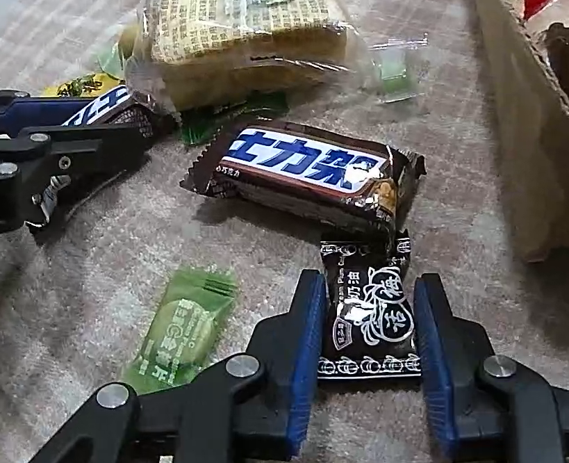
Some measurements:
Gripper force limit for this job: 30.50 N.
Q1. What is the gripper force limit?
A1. 30.50 N

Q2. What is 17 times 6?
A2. 102

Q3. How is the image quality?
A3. Fairly clear, slightly grainy

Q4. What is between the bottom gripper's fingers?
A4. A small black wrapped packet

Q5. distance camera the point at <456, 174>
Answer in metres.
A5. 0.139

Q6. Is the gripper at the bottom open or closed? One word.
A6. Open

